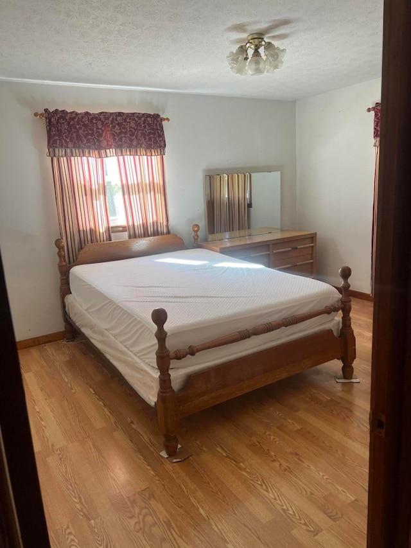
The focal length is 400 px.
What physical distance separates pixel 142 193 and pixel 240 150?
4.53 ft

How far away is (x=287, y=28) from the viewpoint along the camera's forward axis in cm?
252

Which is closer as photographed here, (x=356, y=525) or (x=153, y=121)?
(x=356, y=525)

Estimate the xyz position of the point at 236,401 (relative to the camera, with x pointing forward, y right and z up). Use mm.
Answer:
(2709, 210, -859)

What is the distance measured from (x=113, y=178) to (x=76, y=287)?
121 centimetres

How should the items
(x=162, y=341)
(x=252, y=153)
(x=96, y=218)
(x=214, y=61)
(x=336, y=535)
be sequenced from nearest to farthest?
(x=336, y=535) < (x=162, y=341) < (x=214, y=61) < (x=96, y=218) < (x=252, y=153)

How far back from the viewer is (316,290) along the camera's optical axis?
2.74 meters

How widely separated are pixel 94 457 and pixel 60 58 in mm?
2649

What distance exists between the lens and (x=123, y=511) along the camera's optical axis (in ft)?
6.06

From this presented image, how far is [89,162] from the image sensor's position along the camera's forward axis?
3.77m

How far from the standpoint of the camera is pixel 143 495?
1928 millimetres

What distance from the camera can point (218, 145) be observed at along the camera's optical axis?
179 inches

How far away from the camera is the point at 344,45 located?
9.52 feet

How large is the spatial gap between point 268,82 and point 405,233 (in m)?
3.77

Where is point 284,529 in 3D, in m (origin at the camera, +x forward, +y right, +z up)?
(1.70, 0.34, -1.08)

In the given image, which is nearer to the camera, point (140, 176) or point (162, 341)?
point (162, 341)

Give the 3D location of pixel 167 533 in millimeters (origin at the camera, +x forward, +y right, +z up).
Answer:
(1713, -163, -1109)

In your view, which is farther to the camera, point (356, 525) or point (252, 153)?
point (252, 153)

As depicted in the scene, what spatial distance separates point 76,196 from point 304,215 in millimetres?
2912

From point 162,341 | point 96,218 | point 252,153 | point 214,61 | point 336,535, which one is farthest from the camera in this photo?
point 252,153

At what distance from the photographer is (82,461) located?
2.19m

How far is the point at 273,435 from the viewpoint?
232 cm

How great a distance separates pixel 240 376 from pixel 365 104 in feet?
11.0
